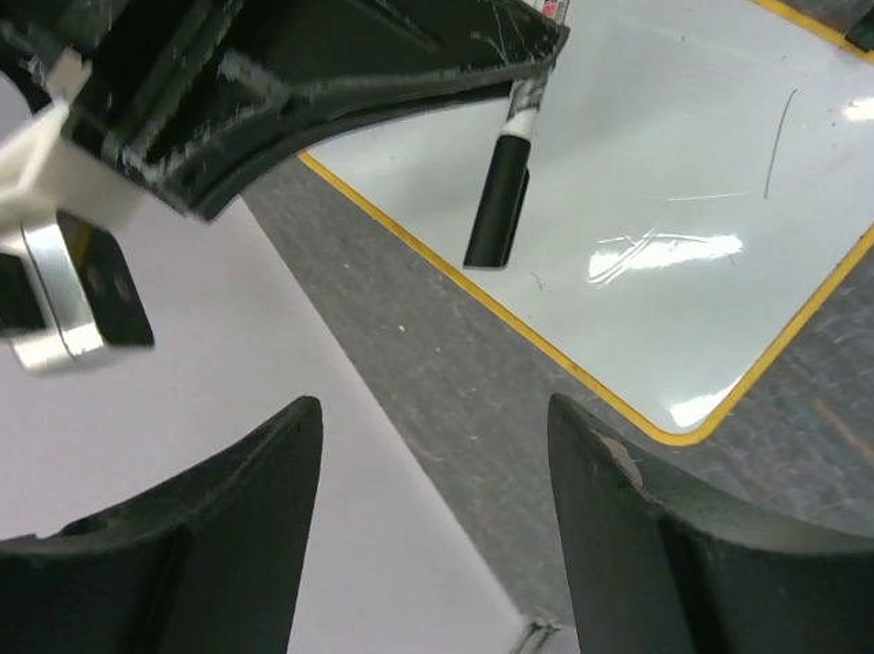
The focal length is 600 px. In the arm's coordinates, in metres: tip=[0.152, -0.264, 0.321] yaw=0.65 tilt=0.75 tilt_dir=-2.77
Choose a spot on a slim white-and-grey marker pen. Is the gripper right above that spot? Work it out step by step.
Slim white-and-grey marker pen: at (505, 187)
Spot straight below the gripper: (764, 124)
Error right in the picture ≈ -0.021 m
Error up in the picture ≈ 0.030 m (measured in the arm's xy plane; from this camera angle, the point appears below the landing spot)
Picture right, in the arm's axes = (cos(yaw), sin(yaw)) = (cos(0.65), sin(0.65)) = (0.796, 0.605)
Picture up, in the arm's axes = (-sin(yaw), cos(yaw)) = (-0.605, 0.796)
Move = error right * picture right + error up * picture up = -0.021 * (0.796, 0.605) + 0.030 * (-0.605, 0.796) = (-0.035, 0.011) m
Goal = tip + move = (0.152, -0.264) + (-0.035, 0.011) = (0.117, -0.253) m
Length of the move = sqrt((-0.035)^2 + 0.011^2) = 0.037 m
Lined up (within 0.02 m)? 0.037 >= 0.02, so no
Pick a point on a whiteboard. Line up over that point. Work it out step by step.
Whiteboard: at (740, 143)
Spot straight below the gripper: (764, 124)
Error right in the picture ≈ -0.007 m
Error up in the picture ≈ -0.009 m
Picture right, in the arm's axes = (cos(yaw), sin(yaw)) = (cos(0.65), sin(0.65)) = (0.796, 0.605)
Picture up, in the arm's axes = (-sin(yaw), cos(yaw)) = (-0.605, 0.796)
Move = error right * picture right + error up * picture up = -0.007 * (0.796, 0.605) + (-0.009) * (-0.605, 0.796) = (0.000, -0.011) m
Goal = tip + move = (0.152, -0.264) + (0.000, -0.011) = (0.152, -0.275) m
Length of the move = sqrt(0.000^2 + (-0.011)^2) = 0.011 m
Lined up before moving (within 0.02 m)? 0.011 < 0.02, so yes
